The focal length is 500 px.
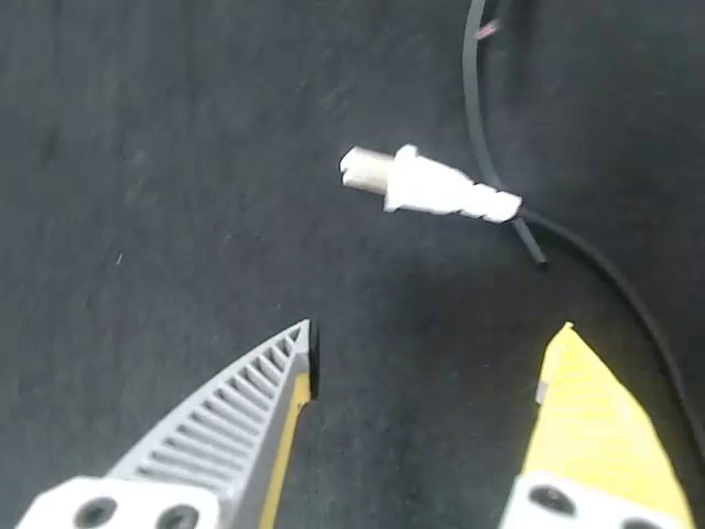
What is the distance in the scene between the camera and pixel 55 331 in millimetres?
177

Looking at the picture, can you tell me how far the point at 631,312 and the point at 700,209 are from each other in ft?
0.130

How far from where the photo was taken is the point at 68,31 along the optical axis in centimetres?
18.5

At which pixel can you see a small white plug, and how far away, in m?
(430, 187), 0.154 m

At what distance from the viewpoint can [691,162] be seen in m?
0.162

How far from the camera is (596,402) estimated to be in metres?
0.096

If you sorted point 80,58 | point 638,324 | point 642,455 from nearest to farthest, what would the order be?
1. point 642,455
2. point 638,324
3. point 80,58

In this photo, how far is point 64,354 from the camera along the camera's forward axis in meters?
0.176

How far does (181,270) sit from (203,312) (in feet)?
0.054

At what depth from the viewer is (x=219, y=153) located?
0.176m

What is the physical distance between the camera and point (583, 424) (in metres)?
0.092

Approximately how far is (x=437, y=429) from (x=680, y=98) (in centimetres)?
13.3

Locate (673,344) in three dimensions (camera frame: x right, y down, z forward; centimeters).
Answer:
(10.5, 2.7, 15.8)

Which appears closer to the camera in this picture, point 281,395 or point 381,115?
point 281,395

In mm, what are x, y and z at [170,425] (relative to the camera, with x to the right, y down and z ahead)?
(-31, 30, 91)

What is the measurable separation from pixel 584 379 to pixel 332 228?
3.62 inches

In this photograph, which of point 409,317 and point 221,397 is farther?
point 409,317

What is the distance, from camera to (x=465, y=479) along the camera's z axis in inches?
6.32
